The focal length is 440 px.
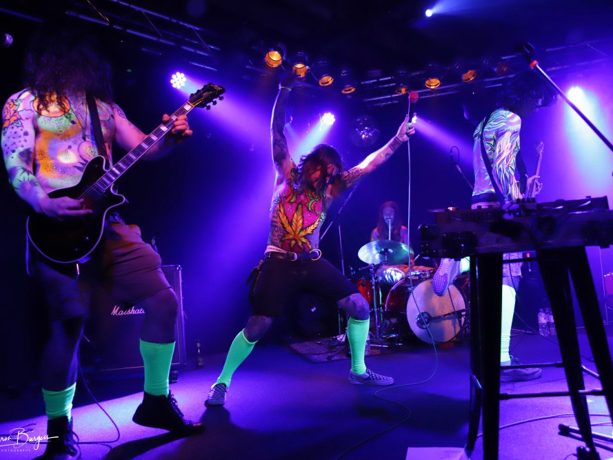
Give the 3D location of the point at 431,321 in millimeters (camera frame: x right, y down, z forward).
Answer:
(1639, 1188, 5735)

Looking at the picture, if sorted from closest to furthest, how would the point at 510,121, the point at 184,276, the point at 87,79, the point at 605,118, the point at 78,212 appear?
the point at 78,212 → the point at 87,79 → the point at 510,121 → the point at 184,276 → the point at 605,118

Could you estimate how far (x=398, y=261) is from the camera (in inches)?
251

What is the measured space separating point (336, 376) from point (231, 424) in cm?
160

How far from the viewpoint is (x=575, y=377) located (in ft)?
7.13

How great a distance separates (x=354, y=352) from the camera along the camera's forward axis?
4.10m

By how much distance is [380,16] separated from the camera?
5903mm

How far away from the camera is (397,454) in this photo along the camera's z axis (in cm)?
244

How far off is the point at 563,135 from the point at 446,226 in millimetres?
7709

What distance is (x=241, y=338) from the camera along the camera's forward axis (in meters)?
3.65

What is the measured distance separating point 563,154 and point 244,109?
19.5 ft

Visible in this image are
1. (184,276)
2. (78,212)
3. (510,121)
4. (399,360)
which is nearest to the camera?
(78,212)

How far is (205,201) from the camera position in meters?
6.83

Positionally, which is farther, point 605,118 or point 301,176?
point 605,118

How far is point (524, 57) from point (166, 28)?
4.55 metres

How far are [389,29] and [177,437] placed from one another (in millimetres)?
6346

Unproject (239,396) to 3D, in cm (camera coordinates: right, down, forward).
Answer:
(-59, 148, 392)

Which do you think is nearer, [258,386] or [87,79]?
[87,79]

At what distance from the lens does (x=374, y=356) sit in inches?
217

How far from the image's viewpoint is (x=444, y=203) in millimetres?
8671

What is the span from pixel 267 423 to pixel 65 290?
65.1 inches

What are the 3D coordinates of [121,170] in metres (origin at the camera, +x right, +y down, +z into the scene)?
(-1.09, -0.35, 2.61)
